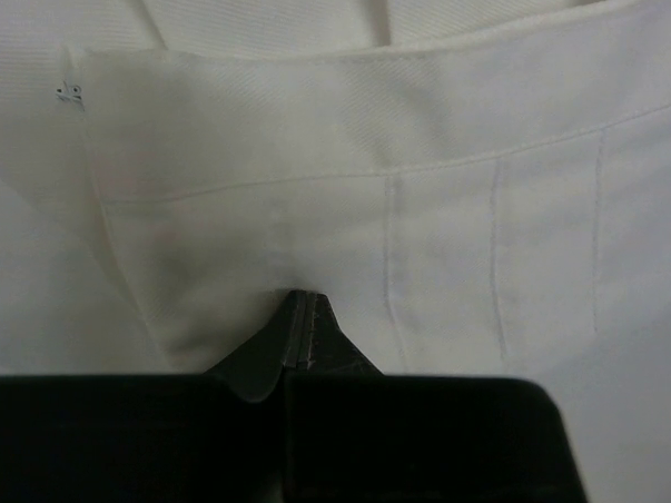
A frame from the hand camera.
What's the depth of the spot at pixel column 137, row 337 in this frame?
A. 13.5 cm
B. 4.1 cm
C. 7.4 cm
A
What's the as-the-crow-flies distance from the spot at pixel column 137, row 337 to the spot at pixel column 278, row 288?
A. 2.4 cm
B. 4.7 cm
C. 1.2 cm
B
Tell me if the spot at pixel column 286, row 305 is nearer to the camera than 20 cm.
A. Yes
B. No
A
